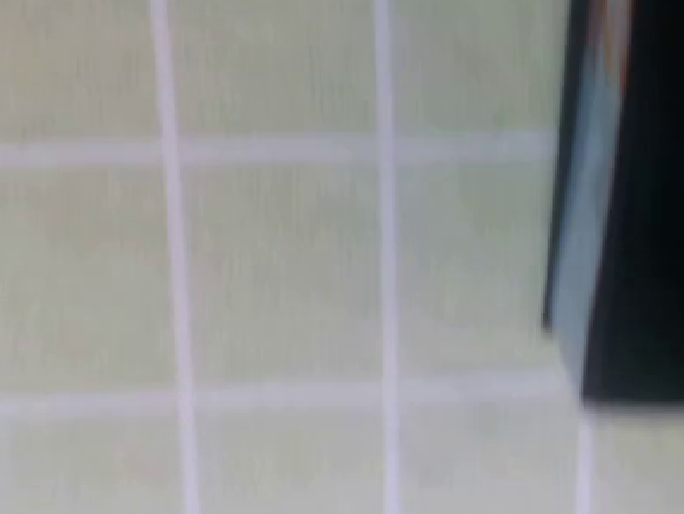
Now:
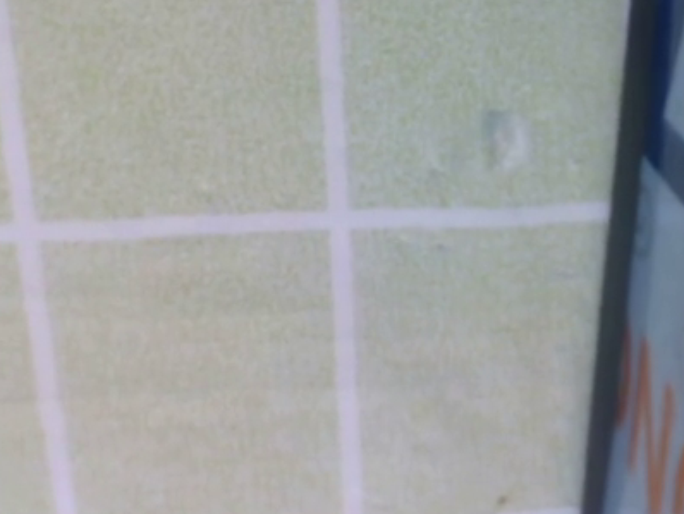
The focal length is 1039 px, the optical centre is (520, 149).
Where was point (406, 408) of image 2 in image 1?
[422, 33]
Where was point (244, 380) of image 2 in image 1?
[297, 1]
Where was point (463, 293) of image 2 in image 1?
out of view
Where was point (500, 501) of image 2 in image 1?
[495, 118]
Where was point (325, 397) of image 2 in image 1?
[359, 20]
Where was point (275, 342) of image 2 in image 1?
out of view
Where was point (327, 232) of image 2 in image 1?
out of view
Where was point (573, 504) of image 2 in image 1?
[551, 124]
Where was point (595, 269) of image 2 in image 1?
out of view
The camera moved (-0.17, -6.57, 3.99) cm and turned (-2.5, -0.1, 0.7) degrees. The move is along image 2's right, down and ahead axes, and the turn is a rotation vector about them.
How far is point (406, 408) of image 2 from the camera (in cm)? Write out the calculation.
In image 1: (422, 33)
Lens distortion: small
Corrected for the turn = (422, 33) rotated by (2.5, 0.1, -0.7) degrees = (422, -12)
Shift in y = -12 − 408 = -420 px
Pixels from centre = -12 − 149 = -161 px
Depth = (focal length × move down − pixels from centre × move ahead) ÷ shift = (1039 × (-6.57) − (-161) × 3.99) ÷ (-420) = (-6826.23 − (-642.39)) ÷ (-420) = -6183.84 ÷ (-420) = 14.7 cm
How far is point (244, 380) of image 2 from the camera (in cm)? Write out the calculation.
In image 1: (297, 1)
Lens distortion: small
Corrected for the turn = (297, 1) rotated by (2.5, 0.1, -0.7) degrees = (295, -43)
Shift in y = -43 − 380 = -423 px
Pixels from centre = -43 − 149 = -192 px
Depth = (focal length × move down − pixels from centre × move ahead) ÷ shift = (1039 × (-6.57) − (-192) × 3.99) ÷ (-423) = (-6826.23 − (-766.08)) ÷ (-423) = -6060.15 ÷ (-423) = 14.3 cm
